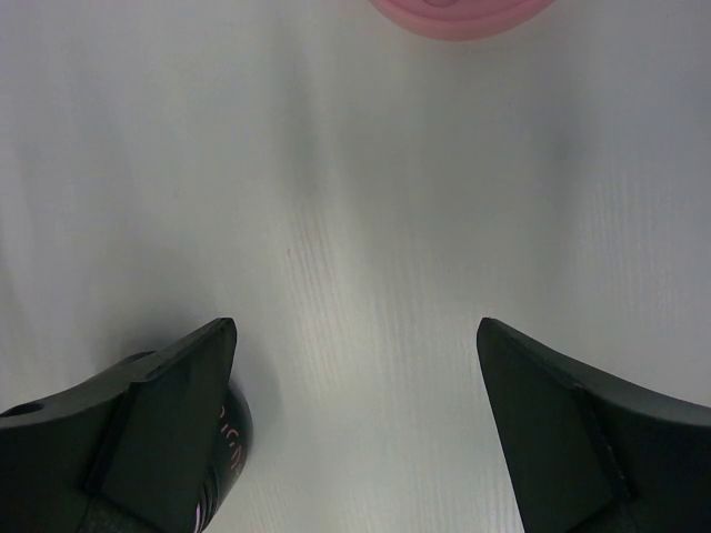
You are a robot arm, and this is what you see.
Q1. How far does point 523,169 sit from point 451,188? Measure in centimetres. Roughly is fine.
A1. 4

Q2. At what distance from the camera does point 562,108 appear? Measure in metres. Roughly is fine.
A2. 0.20

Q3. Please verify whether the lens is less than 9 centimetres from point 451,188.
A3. no

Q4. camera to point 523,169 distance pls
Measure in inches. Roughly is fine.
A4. 8

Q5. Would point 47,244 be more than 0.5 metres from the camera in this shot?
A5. no

